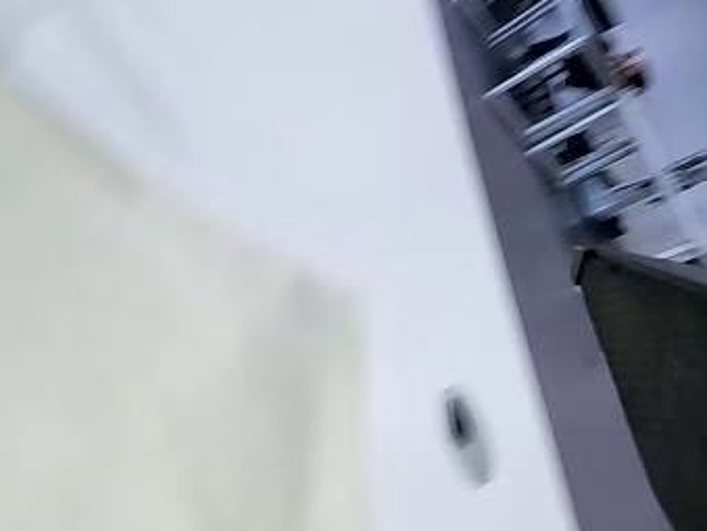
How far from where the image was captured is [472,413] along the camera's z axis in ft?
1.365

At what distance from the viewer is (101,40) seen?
277mm

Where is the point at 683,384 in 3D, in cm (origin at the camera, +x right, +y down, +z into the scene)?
(3.8, 1.4, 8.1)

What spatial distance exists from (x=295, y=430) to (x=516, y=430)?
0.744ft

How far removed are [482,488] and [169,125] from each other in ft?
0.882

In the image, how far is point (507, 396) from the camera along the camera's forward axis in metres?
0.471

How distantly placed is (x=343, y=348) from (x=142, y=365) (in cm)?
13.0

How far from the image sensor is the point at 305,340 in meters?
0.310

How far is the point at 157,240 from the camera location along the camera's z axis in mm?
255

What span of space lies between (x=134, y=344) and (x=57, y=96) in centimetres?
10.7

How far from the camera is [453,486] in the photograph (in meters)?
0.362

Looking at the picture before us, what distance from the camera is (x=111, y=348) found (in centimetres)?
21.6

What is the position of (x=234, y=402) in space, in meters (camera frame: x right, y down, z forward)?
(-0.048, 0.055, 0.254)

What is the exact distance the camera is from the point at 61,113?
240 mm

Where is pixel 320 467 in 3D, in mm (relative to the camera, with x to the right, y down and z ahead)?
(-15, 87, 279)

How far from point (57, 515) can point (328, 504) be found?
0.124 meters

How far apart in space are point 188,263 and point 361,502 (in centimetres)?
13.2

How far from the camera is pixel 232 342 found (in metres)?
0.268
